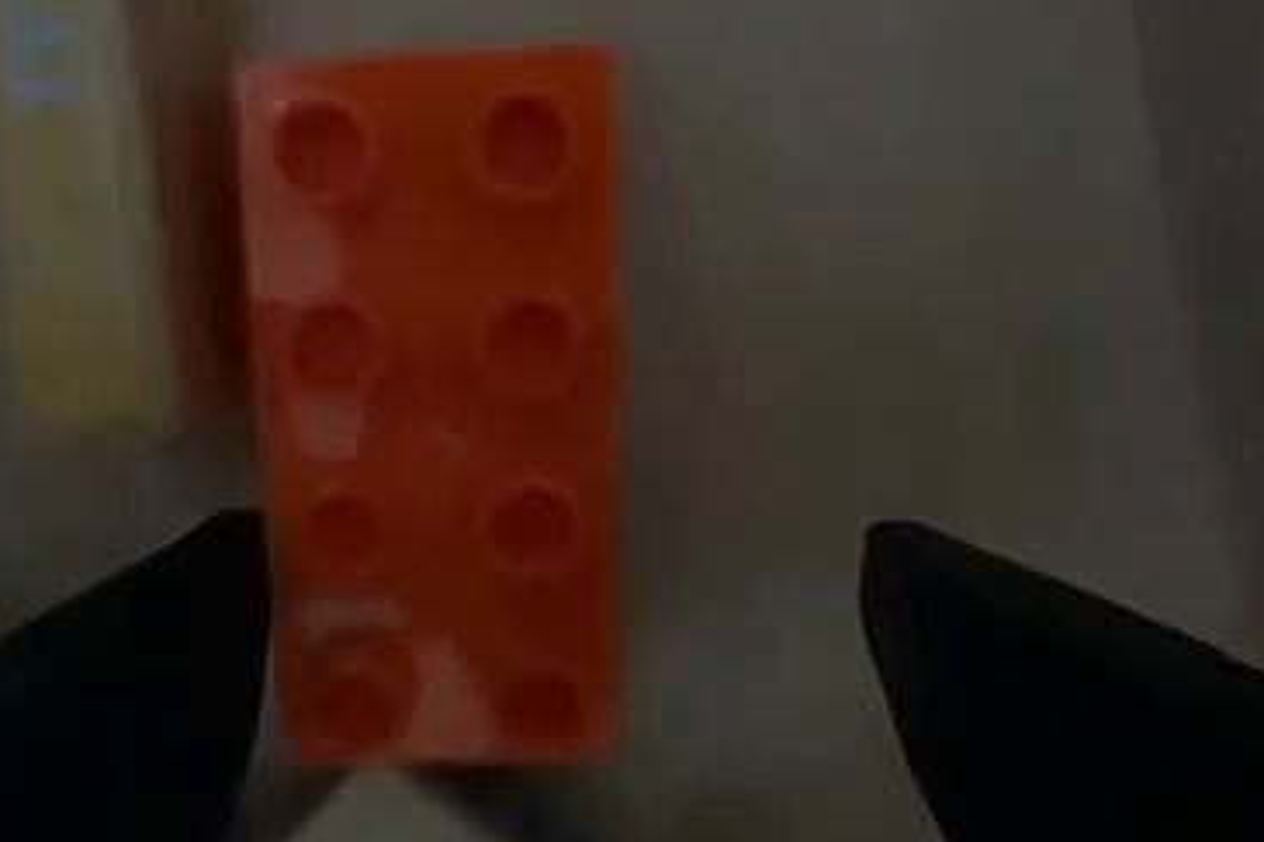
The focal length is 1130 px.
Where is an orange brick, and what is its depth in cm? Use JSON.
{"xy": [441, 445], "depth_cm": 9.3}
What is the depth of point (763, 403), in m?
0.114
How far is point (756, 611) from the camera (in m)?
0.118
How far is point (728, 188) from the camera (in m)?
0.110
